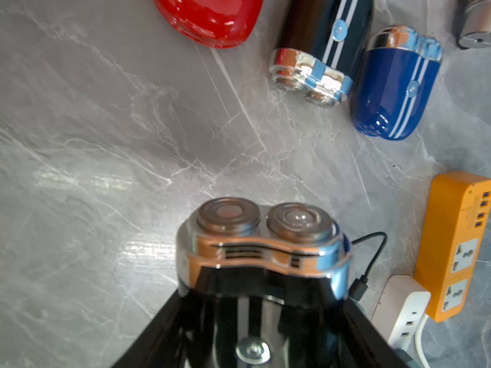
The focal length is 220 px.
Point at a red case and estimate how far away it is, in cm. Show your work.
Position in the image: (209, 8)
Endpoints: (160, 13), (259, 13)
Apparent size = 259 − 160 = 99 px
True size ≈ 4.9 cm
Depth = focal length × true size ÷ apparent size = 220 × 4.9 ÷ 99 = 10.9 cm
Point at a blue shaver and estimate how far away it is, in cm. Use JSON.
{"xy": [394, 86], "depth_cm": 15.0}
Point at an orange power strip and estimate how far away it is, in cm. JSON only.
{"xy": [456, 245], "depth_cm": 22.3}
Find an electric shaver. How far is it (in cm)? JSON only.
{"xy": [262, 248], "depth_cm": 5.9}
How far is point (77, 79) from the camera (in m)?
0.117
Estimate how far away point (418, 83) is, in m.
0.152
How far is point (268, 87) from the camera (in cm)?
15.2
